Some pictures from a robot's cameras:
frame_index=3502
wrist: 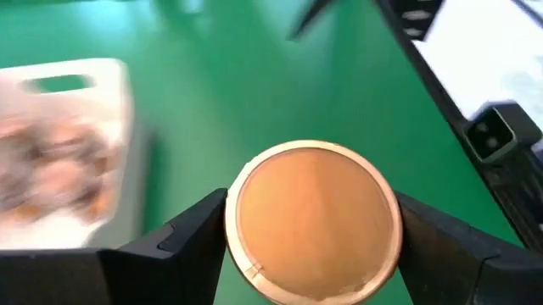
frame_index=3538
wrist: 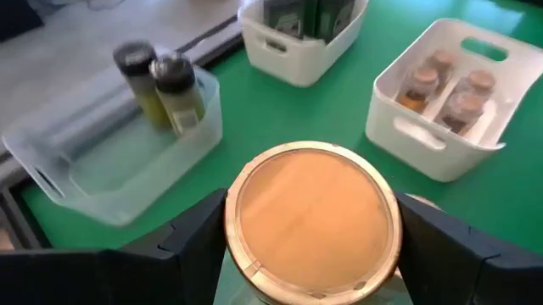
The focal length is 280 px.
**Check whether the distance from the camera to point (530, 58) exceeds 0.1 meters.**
Yes

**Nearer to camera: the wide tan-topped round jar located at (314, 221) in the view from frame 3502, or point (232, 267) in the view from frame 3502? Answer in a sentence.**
It's the wide tan-topped round jar located at (314, 221) in the view from frame 3502.

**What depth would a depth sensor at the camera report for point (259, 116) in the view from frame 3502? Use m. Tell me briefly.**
About 0.318 meters from the camera.

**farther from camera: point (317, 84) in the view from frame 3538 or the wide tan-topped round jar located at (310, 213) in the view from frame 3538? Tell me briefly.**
point (317, 84) in the view from frame 3538

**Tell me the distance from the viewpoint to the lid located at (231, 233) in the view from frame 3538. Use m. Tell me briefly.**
About 0.085 meters.

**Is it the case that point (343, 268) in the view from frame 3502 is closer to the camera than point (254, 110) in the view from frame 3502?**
Yes

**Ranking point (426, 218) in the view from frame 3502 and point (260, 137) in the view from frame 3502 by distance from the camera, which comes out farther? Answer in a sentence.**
Point (260, 137) in the view from frame 3502 is the more distant one.

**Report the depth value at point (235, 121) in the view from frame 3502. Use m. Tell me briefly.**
Approximately 0.315 meters.

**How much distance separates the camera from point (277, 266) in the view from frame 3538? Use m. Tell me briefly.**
Roughly 0.082 meters from the viewpoint.

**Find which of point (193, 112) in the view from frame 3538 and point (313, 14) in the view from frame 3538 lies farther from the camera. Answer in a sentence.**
Point (313, 14) in the view from frame 3538 is the farther one.

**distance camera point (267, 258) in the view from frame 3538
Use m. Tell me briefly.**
Roughly 0.083 meters.

